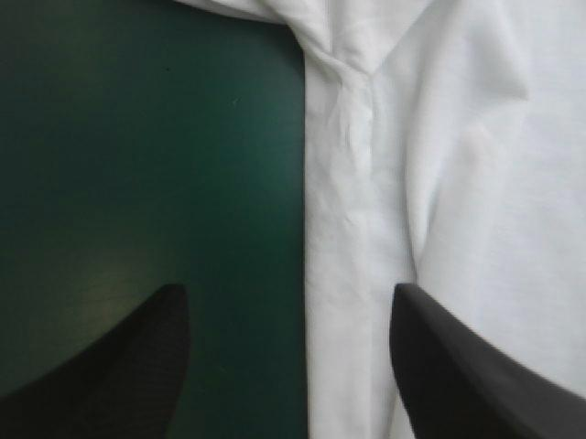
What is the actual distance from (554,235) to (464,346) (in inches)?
5.96

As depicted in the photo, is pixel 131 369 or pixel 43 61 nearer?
pixel 131 369

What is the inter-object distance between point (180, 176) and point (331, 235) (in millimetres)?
81

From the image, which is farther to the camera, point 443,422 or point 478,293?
point 478,293

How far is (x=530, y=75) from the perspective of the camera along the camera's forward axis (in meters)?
0.216

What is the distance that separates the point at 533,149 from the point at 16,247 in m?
0.252

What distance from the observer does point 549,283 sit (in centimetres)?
20.4

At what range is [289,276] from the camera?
0.718 feet

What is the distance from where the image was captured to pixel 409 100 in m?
0.214

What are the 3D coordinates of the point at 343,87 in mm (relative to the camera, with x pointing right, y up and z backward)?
(24, 49, -201)

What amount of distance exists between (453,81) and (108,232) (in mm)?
180

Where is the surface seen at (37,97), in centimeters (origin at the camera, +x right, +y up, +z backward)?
(-12.7, 5.0, -23.1)

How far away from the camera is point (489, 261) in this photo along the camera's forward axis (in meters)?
0.202

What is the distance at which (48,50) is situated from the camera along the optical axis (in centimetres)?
23.2

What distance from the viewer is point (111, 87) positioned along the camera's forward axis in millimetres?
229

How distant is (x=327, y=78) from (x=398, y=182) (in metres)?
0.058

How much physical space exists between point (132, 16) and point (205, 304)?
0.491ft

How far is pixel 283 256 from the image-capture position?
0.220 meters

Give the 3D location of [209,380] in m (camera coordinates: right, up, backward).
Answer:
(-0.038, -0.088, -0.218)

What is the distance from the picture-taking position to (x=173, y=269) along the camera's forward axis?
0.222 m

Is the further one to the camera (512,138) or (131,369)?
(512,138)
